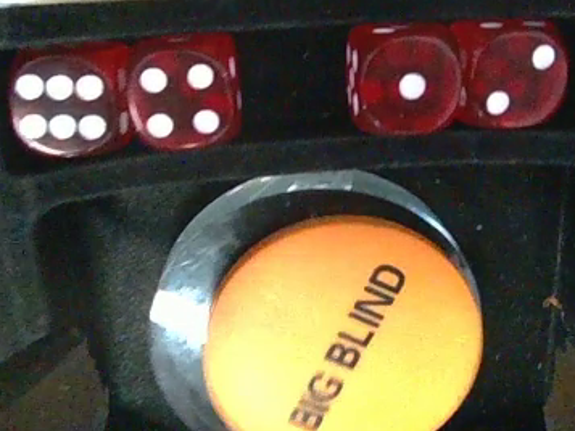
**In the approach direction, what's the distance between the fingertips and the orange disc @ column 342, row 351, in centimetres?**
About 1.0 cm.

